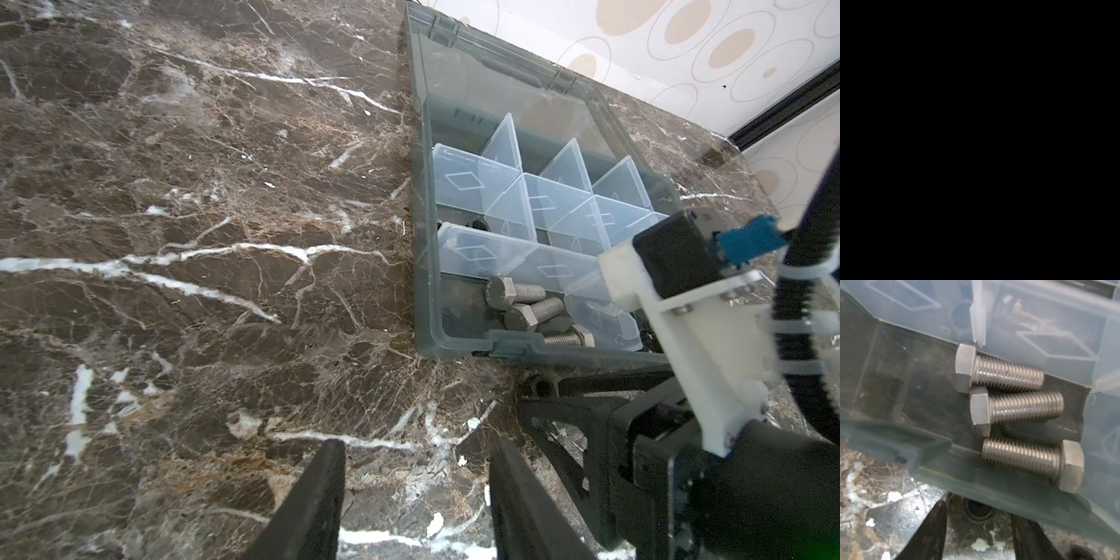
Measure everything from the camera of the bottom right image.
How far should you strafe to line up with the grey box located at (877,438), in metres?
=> left by 0.035 m
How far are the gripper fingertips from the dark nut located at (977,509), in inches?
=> 0.3 in
